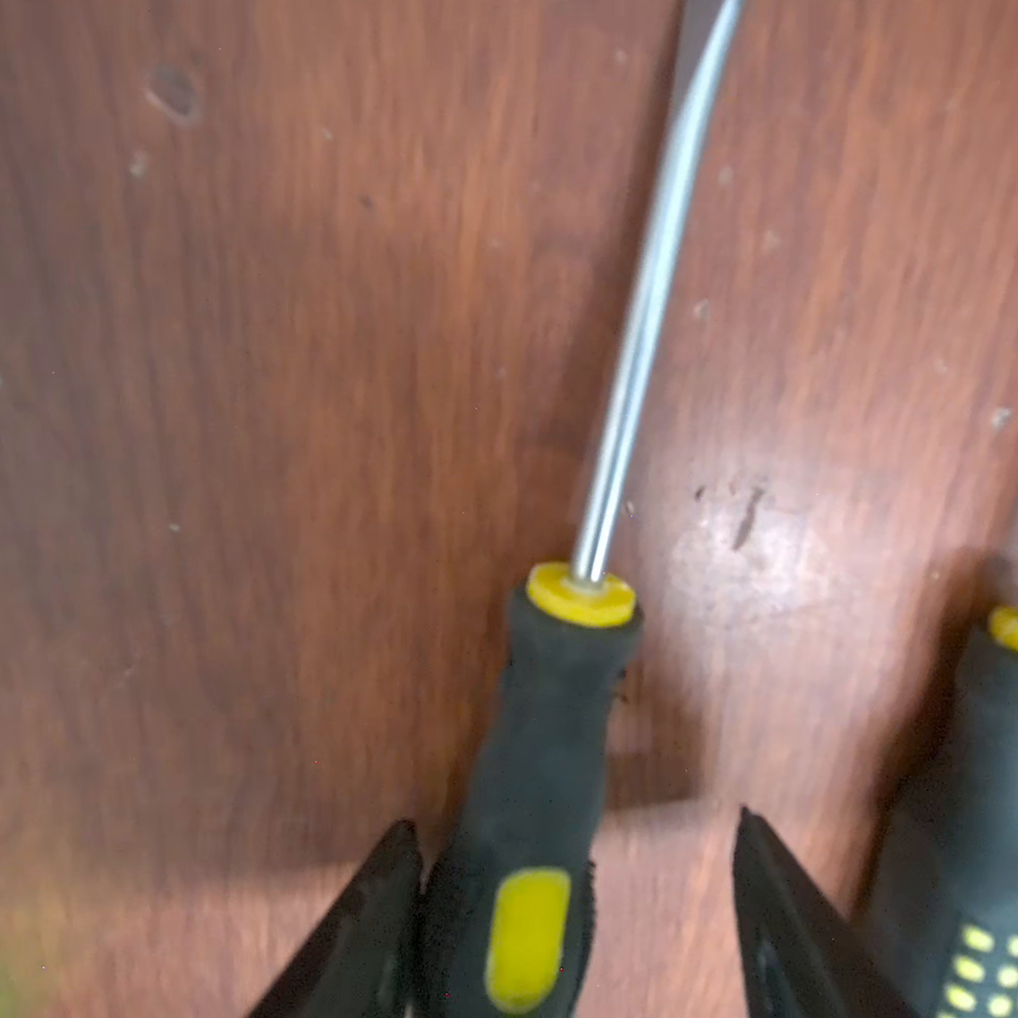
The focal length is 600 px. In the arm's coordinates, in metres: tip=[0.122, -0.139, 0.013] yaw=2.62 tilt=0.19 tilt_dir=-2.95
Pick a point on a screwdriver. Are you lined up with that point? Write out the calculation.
Screwdriver: pixel (509, 900)
Spot straight below the gripper: (578, 842)
Gap right in the image ≈ -0.010 m
Gap up in the image ≈ 0.009 m (as if seen from straight overhead; perspective puts the point's pixel below the landing spot)
Image right, in the arm's axes = (cos(yaw), sin(yaw)) = (cos(2.62), sin(2.62)) = (-0.867, 0.498)
Image up, in the arm's axes = (-sin(yaw), cos(yaw)) = (-0.498, -0.867)
Move = gap right × image right + gap up × image up = -0.010 × (-0.867, 0.498) + 0.009 × (-0.498, -0.867) = (0.004, -0.013) m
Target = tip + move = (0.122, -0.139) + (0.004, -0.013) = (0.126, -0.152) m
Length of the move = √(0.004² + (-0.013)²) = 0.014 m
Lined up (within 0.02 m)? 0.014 < 0.02, so yes
